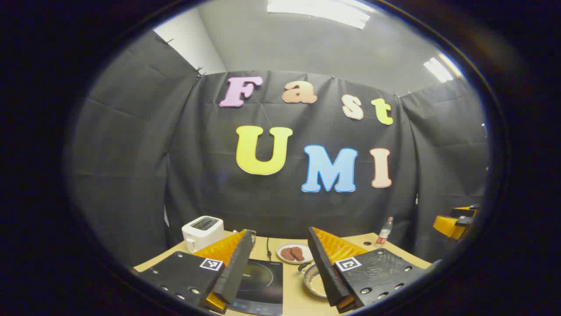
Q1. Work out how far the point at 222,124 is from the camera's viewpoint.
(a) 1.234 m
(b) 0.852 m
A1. b

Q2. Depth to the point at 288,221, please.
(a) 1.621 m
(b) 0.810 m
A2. b

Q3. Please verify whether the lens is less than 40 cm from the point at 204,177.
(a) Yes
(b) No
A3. b

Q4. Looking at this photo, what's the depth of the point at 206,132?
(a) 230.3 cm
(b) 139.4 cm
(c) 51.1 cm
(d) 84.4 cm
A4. d

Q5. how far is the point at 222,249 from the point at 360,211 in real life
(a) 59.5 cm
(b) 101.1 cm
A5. b

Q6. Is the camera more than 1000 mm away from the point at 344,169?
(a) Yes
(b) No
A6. b

